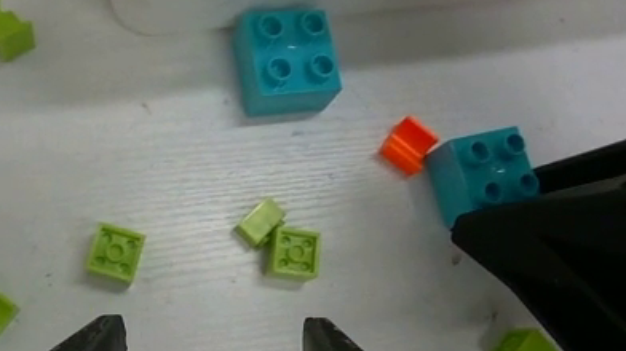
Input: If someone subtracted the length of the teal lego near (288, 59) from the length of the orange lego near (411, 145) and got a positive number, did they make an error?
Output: yes
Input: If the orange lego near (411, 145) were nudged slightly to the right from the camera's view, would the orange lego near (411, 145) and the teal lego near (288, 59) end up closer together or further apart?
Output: further apart
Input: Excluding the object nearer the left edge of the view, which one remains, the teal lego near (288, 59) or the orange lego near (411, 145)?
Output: the orange lego
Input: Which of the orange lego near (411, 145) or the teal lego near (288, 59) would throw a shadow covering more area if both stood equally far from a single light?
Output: the teal lego
